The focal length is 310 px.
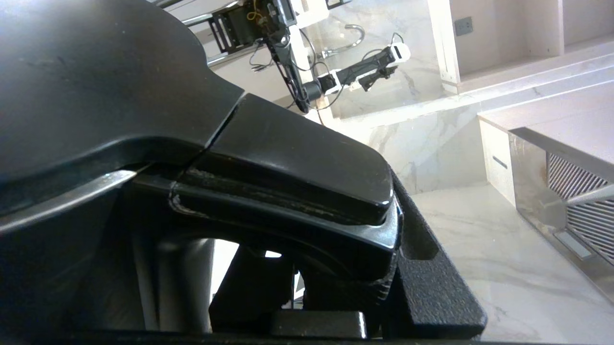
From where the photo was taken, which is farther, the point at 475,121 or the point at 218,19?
the point at 475,121

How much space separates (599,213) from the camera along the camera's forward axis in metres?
0.77

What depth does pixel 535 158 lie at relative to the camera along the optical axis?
1.00 meters

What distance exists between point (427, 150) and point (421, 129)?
4.04 inches

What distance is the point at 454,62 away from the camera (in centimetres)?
157.6

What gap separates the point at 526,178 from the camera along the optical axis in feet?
3.49

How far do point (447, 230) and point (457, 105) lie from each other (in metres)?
0.57

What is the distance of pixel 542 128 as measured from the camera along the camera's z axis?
106.0 cm

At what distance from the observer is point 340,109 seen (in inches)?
73.36

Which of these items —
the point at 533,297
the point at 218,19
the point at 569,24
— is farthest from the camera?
the point at 569,24

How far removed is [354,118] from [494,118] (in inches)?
28.19

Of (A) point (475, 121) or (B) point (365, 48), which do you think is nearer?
(A) point (475, 121)

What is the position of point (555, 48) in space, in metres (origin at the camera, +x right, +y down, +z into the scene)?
(1.221, -0.621, 1.521)

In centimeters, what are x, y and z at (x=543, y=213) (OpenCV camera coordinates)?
(76.2, 13.1, 100.0)

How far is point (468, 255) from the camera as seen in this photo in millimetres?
1022

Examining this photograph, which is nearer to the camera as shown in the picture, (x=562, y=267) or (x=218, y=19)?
(x=562, y=267)

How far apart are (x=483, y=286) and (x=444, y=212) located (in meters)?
0.44

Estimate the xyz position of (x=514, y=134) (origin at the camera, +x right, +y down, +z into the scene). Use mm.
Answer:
(736, -139, 1100)

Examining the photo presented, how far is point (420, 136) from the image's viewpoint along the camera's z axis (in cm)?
142.0

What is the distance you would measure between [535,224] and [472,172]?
0.42 meters

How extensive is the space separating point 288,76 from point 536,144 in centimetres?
88.9

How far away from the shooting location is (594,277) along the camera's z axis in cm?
79.6

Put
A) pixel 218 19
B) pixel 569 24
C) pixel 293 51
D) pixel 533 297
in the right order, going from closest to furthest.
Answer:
pixel 533 297 < pixel 218 19 < pixel 293 51 < pixel 569 24
